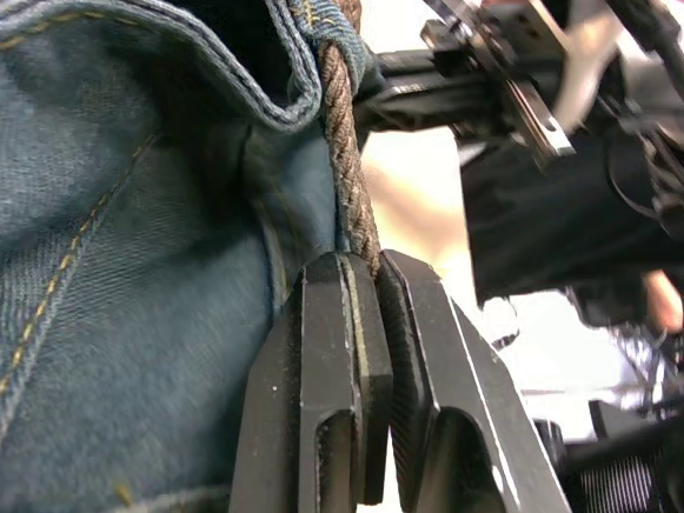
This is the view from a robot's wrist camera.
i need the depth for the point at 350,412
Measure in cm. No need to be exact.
Roughly 6 centimeters from the viewpoint.
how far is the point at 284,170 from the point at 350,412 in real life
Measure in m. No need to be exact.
Approximately 0.07 meters.
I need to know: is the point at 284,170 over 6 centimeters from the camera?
Yes
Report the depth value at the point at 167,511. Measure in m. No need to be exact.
0.07 meters, roughly.
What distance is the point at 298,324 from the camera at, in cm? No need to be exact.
Roughly 7 centimeters from the viewpoint.
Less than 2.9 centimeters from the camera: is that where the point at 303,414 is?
No
